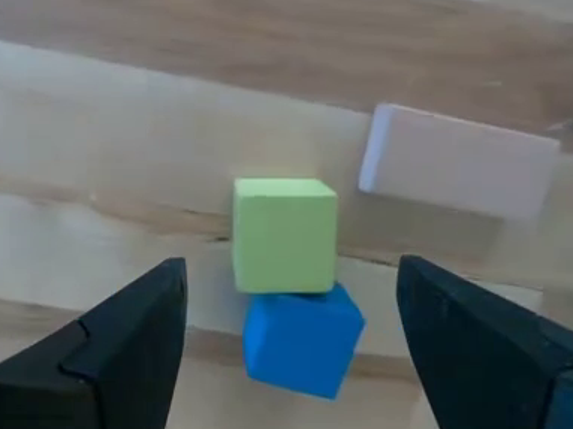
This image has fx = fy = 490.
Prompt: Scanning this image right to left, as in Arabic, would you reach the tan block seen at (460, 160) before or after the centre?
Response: before

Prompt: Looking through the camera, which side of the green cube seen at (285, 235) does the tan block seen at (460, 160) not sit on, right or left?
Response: left

